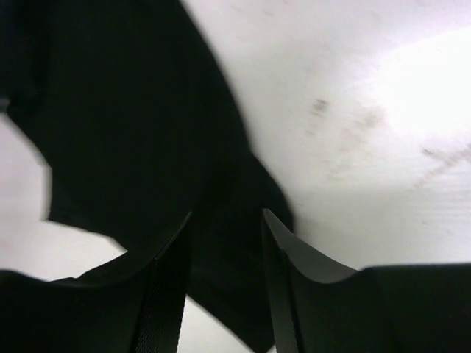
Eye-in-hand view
Distance, please: fingertips to the black fabric near (x=115, y=87). Reply in plain English. -> Looks like 194 mm.
